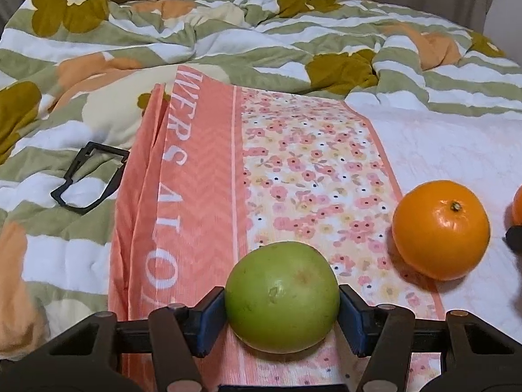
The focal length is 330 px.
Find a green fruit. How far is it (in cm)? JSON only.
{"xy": [283, 290], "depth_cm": 12.2}
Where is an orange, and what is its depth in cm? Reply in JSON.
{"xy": [441, 226], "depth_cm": 15.6}
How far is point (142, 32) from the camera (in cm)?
67.4
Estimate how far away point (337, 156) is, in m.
0.240
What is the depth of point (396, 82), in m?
0.565
